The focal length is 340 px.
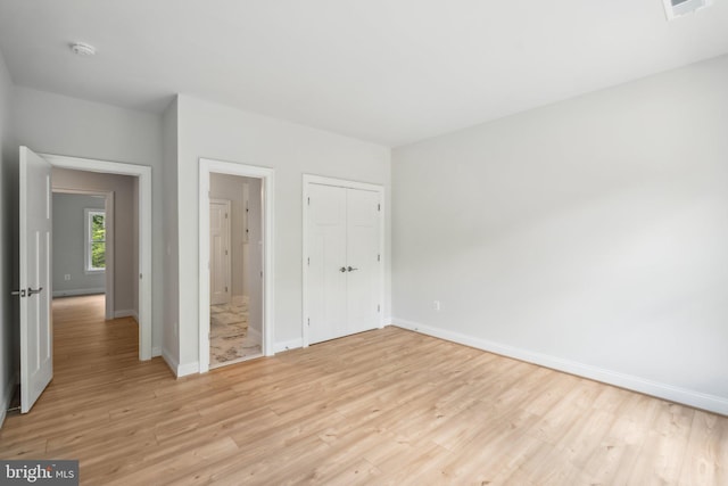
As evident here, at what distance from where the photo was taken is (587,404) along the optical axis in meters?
2.78

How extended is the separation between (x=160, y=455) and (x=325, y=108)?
10.8 feet

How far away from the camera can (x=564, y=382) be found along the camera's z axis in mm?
3191

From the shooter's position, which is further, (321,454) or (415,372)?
(415,372)

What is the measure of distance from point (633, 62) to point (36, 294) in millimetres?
5224

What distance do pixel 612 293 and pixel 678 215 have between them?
0.82m

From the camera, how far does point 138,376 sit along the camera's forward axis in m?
3.32

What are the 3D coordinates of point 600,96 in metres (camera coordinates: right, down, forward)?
(2.23, -1.39, 3.20)

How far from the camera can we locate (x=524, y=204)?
12.3ft

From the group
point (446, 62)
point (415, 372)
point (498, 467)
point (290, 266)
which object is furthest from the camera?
point (290, 266)

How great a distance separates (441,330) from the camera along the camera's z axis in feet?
15.0

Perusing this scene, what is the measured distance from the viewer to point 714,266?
105 inches

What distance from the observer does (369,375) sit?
3.37 metres

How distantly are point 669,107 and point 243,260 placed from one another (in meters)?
6.76

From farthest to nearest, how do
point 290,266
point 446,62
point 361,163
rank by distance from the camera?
point 361,163, point 290,266, point 446,62

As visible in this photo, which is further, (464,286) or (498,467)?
(464,286)

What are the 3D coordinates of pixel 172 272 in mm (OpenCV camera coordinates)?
(-1993, 307, 3525)

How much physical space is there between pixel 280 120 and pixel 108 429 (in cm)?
329

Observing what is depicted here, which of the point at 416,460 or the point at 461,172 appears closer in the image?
the point at 416,460

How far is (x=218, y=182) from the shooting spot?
671 centimetres

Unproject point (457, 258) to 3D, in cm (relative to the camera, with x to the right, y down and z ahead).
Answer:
(121, 21, 438)

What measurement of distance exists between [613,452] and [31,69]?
5182 mm

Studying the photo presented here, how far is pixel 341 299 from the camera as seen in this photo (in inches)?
183
